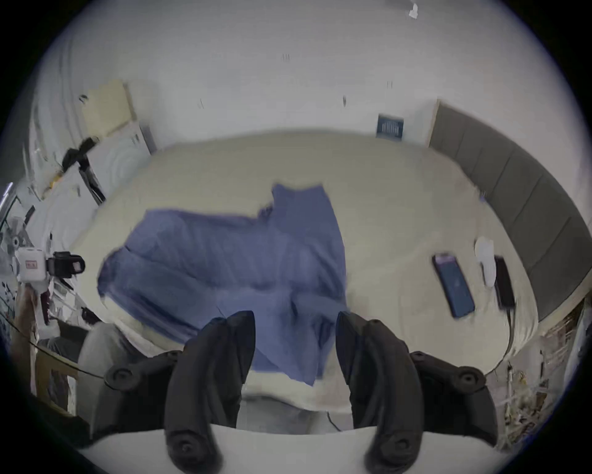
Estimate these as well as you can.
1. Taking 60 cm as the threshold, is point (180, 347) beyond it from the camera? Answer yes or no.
no
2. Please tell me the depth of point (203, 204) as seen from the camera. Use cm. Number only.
46.7
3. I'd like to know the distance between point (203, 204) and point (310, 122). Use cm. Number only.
87.9
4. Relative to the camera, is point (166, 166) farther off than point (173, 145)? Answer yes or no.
no
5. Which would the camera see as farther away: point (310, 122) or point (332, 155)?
point (310, 122)
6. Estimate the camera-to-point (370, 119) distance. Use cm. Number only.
87.8
